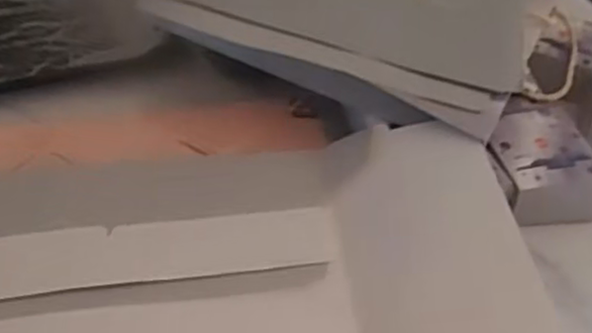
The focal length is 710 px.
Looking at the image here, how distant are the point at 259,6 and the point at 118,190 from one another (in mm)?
196

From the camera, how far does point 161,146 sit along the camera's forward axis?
60.0 cm

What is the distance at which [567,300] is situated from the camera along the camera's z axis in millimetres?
525

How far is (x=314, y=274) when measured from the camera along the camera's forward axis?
1.663 feet

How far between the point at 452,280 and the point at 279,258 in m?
0.12

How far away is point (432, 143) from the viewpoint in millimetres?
553

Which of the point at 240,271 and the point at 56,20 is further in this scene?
the point at 56,20

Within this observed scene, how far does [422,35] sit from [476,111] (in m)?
0.10

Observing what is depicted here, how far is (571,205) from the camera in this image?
1.836 ft

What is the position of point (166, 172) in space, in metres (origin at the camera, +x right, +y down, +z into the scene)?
(-0.102, 0.005, 0.575)

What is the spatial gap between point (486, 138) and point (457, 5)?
15.6 cm

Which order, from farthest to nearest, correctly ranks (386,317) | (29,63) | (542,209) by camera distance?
(29,63)
(542,209)
(386,317)

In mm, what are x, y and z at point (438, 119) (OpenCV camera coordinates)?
(114, -38, 562)

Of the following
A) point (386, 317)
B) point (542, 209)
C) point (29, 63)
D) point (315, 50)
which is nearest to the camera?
point (386, 317)

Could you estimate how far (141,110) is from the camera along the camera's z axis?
0.63 metres

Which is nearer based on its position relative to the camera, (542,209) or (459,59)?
(542,209)

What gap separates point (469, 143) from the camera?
21.54 inches

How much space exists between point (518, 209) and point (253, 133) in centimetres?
22.8

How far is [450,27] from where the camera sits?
62.7 cm

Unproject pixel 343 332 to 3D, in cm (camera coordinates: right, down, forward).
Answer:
(3.2, 11.1, 48.0)

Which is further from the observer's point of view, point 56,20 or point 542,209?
point 56,20

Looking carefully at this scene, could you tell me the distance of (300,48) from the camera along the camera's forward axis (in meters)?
0.61

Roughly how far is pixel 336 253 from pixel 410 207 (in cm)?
6.6
